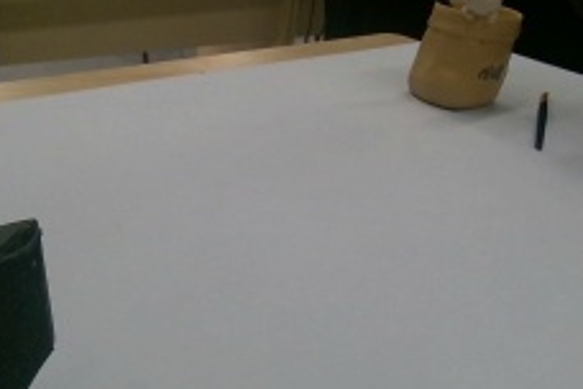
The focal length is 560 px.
how wide would u say the tan sack-shaped pot @ (464, 55) is
A: 0.129 m
B: 0.043 m
C: 0.075 m
C
